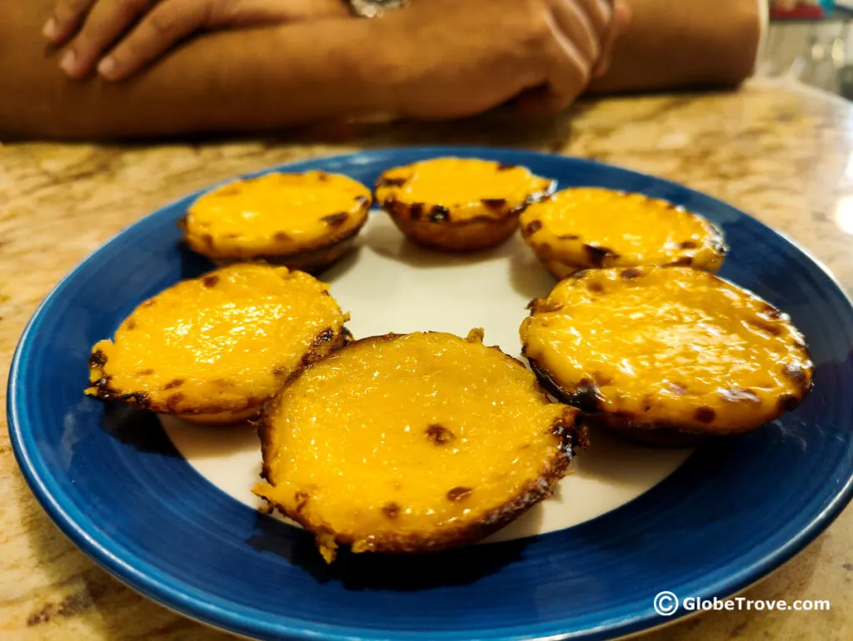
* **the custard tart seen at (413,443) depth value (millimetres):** 225
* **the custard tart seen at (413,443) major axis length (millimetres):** 74
